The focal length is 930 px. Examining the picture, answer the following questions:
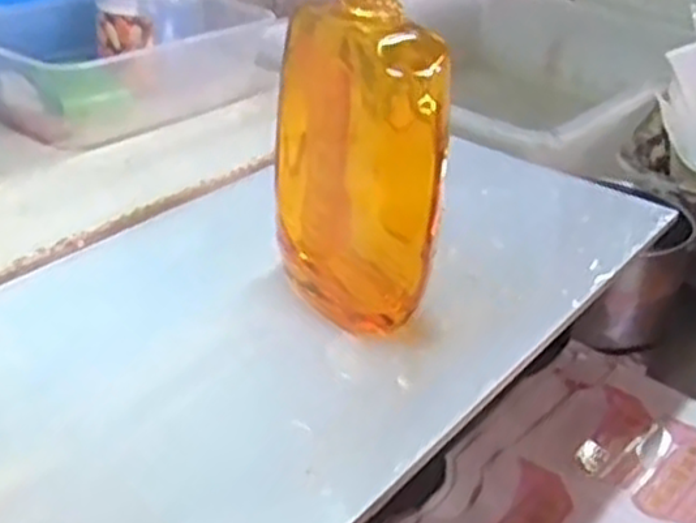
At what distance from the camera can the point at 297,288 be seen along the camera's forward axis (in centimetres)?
50.7

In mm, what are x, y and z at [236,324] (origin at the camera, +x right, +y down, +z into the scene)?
(-58, 32, 490)

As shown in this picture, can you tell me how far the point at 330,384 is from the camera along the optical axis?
1.476 ft

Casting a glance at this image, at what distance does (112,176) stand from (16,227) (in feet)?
0.262

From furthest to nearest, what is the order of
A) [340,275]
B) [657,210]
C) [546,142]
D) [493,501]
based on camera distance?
[546,142] → [657,210] → [493,501] → [340,275]

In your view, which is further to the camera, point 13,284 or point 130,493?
point 13,284

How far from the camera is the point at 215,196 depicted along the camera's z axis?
0.599 metres

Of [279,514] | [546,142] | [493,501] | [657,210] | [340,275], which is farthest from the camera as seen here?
[546,142]

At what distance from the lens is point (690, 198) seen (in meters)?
0.749

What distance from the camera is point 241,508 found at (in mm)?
385

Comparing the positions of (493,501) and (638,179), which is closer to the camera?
(493,501)

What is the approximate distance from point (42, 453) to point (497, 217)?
1.046 feet

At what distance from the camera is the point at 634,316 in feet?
2.301

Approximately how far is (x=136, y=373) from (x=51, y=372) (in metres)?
0.039

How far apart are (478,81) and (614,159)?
1.653ft

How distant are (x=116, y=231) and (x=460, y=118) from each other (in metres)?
0.313

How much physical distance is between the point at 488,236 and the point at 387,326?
0.131m

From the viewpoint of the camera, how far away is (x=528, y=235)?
0.586 meters

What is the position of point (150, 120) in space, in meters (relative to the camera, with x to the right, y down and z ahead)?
(-0.147, -0.106, 0.701)

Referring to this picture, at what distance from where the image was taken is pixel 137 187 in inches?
23.51

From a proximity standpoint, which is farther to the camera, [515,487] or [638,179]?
[638,179]

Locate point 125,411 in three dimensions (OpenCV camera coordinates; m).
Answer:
(-0.101, 0.068, 0.432)

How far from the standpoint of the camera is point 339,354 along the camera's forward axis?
470 mm
